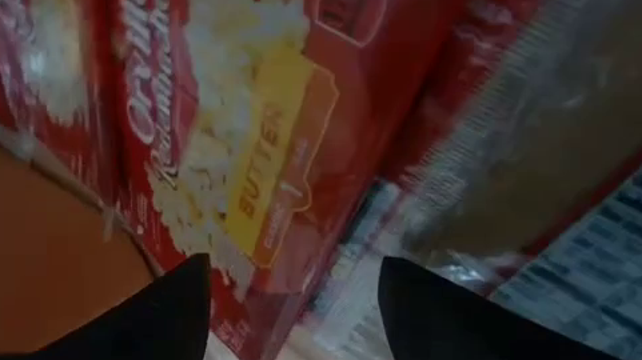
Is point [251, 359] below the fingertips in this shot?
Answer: yes
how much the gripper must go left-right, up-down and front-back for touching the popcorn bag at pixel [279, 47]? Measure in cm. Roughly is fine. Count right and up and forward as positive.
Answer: [-1, +5, +1]
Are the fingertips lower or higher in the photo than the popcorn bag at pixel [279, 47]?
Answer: lower
